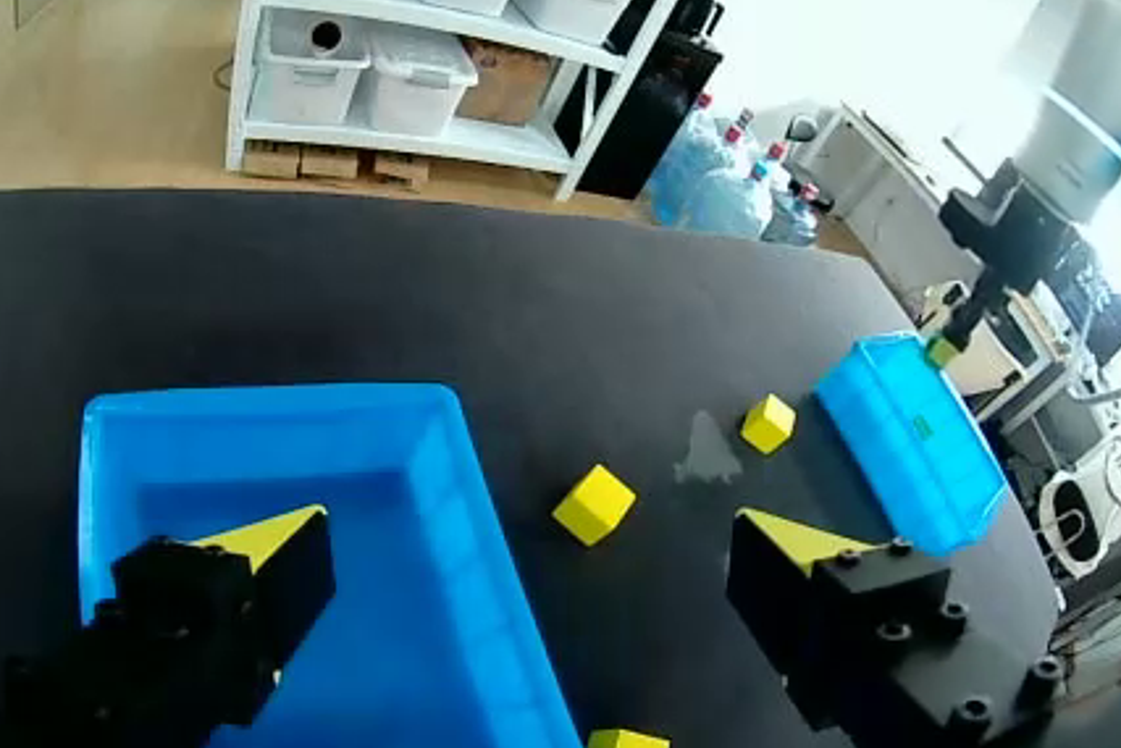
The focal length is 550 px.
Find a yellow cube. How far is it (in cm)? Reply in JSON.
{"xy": [599, 499], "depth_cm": 29.4}
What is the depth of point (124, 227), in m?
0.308
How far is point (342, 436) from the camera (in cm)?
24.5
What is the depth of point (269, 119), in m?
1.329
